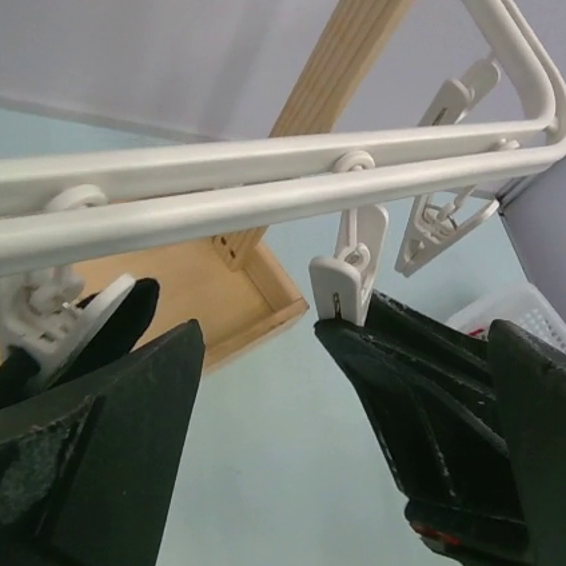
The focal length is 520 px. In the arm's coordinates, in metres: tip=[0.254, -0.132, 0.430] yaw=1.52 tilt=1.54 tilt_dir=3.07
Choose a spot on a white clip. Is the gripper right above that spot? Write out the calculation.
White clip: pixel (341, 279)
Going straight down, the gripper lands at: (112, 556)
Error right in the picture ≈ 0.003 m
Error up in the picture ≈ 0.024 m
Picture right, in the arm's axes = (cos(yaw), sin(yaw)) = (cos(1.52), sin(1.52)) = (0.051, 0.999)
Picture up, in the arm's axes = (-sin(yaw), cos(yaw)) = (-0.999, 0.051)
Move = error right * picture right + error up * picture up = 0.003 * (0.051, 0.999) + 0.024 * (-0.999, 0.051) = (-0.024, 0.004) m
Target = tip + move = (0.254, -0.132) + (-0.024, 0.004) = (0.230, -0.128) m
Distance to move = sqrt((-0.024)^2 + 0.004^2) = 0.024 m
Lined up (within 0.02 m)? 0.024 >= 0.02, so no
